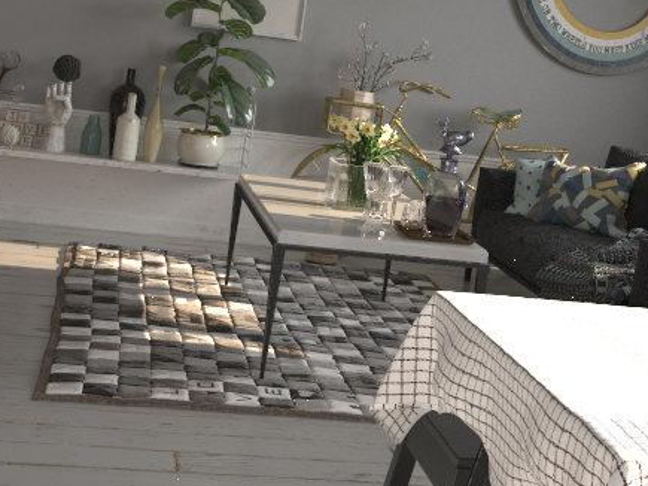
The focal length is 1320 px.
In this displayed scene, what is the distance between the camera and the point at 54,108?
6612 mm

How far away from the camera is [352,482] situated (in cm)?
361

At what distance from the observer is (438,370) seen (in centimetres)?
195

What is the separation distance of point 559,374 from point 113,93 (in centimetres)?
527

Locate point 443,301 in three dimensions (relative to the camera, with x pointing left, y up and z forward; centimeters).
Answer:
(-18, -9, 206)

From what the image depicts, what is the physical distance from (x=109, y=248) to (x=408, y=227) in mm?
2106

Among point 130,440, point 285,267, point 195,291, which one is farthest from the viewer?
point 285,267

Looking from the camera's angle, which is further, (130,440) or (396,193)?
(396,193)

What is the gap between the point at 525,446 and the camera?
5.30 feet

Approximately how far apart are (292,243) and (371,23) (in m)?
2.89

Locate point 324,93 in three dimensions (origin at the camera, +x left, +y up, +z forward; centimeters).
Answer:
(0, 79, 700)

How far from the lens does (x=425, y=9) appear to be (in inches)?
276

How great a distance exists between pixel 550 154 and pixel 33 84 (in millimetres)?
2784

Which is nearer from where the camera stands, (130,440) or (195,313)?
(130,440)

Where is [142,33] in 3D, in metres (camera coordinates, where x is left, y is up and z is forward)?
(0.94, 1.08, 6.80)

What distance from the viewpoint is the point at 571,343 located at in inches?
73.5

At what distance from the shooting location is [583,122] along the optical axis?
7255 millimetres

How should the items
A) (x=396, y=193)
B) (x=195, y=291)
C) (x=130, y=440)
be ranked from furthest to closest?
1. (x=195, y=291)
2. (x=396, y=193)
3. (x=130, y=440)

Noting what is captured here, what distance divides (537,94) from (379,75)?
0.90 meters

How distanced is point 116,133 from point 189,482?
3398mm

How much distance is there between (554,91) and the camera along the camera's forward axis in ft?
23.6

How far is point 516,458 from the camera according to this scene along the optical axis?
5.52 feet

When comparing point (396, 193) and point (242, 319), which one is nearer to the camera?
point (396, 193)
